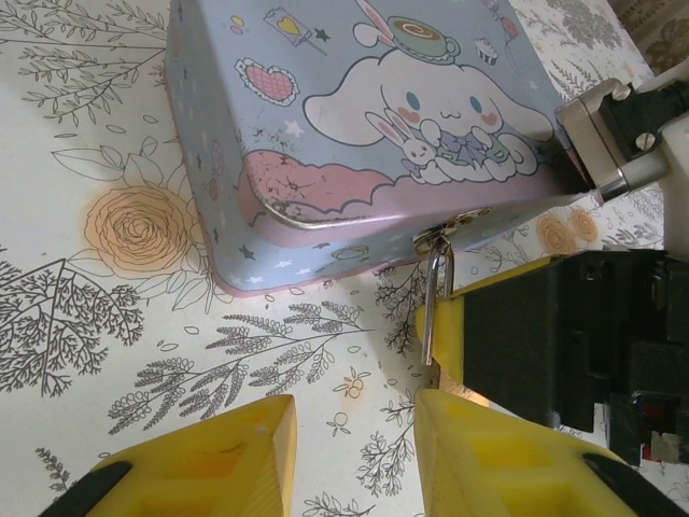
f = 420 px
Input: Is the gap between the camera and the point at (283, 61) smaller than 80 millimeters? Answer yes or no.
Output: no
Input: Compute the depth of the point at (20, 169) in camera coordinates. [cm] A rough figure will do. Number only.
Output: 16
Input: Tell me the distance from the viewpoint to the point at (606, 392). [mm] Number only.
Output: 136
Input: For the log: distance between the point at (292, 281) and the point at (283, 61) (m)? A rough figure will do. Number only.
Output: 0.08
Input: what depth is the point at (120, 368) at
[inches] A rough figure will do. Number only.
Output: 6
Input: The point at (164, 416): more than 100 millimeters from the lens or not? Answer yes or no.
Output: yes
